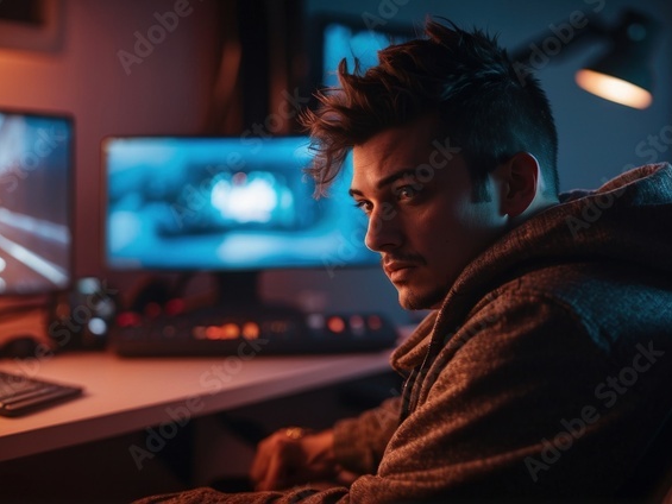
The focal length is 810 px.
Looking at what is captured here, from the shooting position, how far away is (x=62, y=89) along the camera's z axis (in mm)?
1927

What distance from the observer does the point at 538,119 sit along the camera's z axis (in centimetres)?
105

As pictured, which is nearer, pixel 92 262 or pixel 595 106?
pixel 92 262

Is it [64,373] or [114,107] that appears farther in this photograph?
[114,107]

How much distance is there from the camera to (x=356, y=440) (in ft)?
4.45

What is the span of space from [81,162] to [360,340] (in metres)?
0.86

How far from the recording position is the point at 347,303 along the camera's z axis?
7.64ft

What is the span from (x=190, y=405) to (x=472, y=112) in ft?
2.19

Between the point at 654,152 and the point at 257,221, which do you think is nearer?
the point at 257,221

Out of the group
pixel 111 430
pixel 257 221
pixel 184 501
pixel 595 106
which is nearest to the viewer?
pixel 184 501

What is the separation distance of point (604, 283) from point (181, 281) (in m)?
1.35

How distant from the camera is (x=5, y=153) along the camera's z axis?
1592mm

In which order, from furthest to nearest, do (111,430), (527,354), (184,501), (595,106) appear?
(595,106) > (111,430) > (184,501) > (527,354)

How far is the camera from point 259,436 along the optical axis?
1.67 meters

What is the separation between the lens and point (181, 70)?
216 centimetres

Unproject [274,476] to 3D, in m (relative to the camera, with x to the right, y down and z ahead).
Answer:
(-0.11, 0.38, 1.38)

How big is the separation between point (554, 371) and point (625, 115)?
2446 mm

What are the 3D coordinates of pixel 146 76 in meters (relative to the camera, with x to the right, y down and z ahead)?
(-0.49, -0.46, 2.09)

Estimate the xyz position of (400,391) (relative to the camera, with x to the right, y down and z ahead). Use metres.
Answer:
(0.14, 0.30, 1.73)

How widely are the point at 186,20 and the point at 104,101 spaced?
1.11 ft

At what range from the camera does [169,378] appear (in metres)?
1.43

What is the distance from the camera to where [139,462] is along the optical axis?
1.96 m

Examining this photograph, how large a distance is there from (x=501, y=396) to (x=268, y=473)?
72 centimetres
